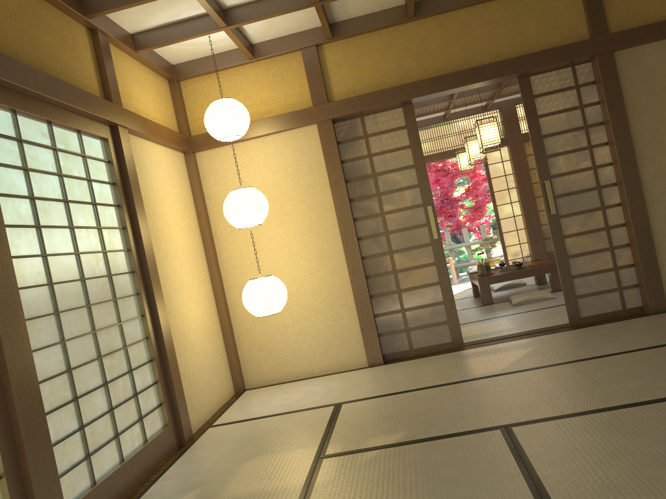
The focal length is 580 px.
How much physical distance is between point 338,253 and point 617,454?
3096mm

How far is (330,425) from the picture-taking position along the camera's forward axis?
12.0 ft

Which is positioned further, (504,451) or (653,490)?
(504,451)

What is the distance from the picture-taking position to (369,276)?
17.3 ft

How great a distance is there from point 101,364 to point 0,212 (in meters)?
1.03

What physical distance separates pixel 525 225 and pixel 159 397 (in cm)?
790

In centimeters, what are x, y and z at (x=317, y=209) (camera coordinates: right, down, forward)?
(-14, -36, 519)

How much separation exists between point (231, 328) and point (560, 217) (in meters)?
3.10

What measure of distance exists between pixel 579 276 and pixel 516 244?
17.6 feet

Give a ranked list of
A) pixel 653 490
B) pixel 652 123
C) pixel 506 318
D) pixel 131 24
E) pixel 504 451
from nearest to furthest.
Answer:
pixel 653 490
pixel 504 451
pixel 131 24
pixel 652 123
pixel 506 318

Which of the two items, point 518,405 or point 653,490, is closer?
point 653,490

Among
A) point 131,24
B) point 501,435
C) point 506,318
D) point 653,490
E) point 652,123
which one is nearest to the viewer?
point 653,490

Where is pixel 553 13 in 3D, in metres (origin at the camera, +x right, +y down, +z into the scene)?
(1.87, -2.00, 4.90)

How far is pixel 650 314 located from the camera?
4.85 meters

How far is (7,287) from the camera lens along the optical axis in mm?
2517

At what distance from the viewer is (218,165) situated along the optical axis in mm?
5287

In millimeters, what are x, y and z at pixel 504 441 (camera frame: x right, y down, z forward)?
(837, 938, 2816)

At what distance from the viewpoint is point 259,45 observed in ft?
16.9

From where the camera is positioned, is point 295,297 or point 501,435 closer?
point 501,435

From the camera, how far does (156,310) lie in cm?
392

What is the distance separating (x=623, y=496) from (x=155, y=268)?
122 inches

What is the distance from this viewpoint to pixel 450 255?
13.0 metres

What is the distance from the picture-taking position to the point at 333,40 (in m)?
5.09
